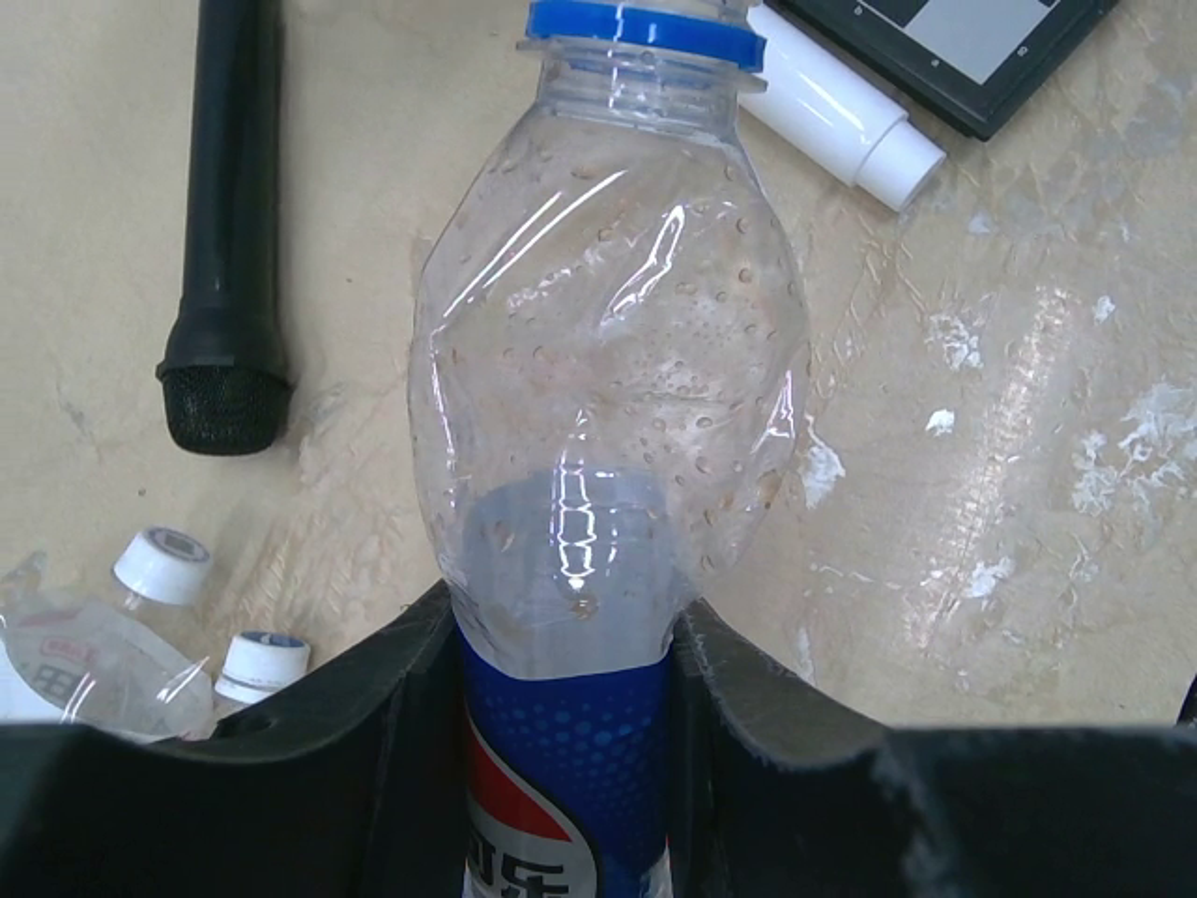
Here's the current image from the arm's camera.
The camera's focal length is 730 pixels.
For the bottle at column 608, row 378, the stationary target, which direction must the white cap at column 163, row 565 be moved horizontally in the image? Right
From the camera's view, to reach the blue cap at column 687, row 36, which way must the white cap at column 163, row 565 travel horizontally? Right
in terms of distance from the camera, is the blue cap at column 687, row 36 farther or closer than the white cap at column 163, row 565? Closer
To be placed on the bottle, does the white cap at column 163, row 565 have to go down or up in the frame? Up
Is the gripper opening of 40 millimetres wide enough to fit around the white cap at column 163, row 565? Yes
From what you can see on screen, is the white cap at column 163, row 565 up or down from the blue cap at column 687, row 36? Down
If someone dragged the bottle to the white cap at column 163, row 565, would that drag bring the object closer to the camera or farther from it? Farther
